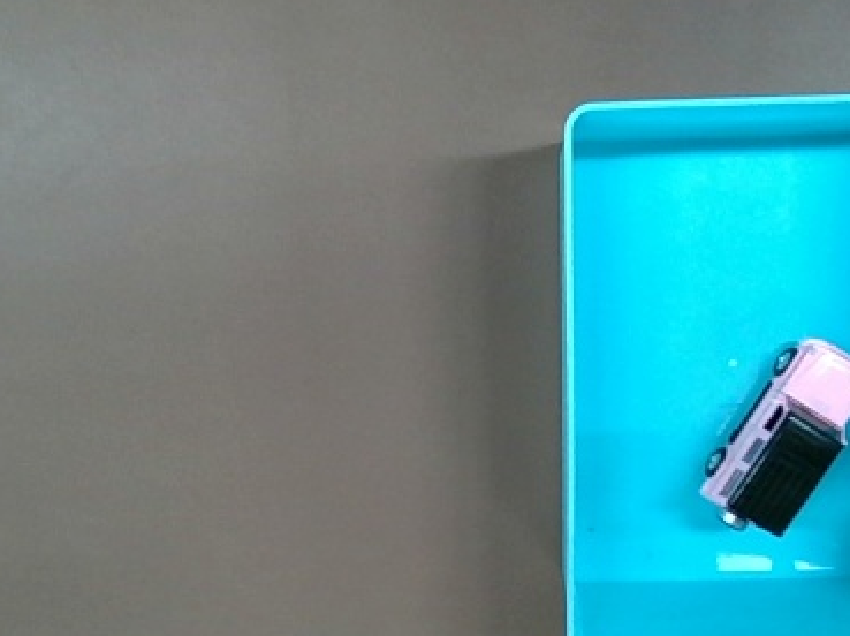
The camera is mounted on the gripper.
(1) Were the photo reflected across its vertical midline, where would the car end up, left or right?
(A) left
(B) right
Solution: A
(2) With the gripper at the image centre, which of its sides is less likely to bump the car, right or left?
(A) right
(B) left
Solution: B
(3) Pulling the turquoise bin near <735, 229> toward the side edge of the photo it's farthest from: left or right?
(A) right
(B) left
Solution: B
